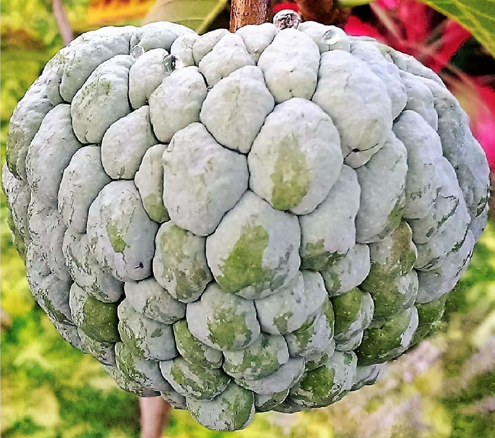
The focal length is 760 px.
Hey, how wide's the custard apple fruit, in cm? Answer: roughly 8.8 cm
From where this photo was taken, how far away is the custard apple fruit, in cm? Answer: roughly 13.0 cm
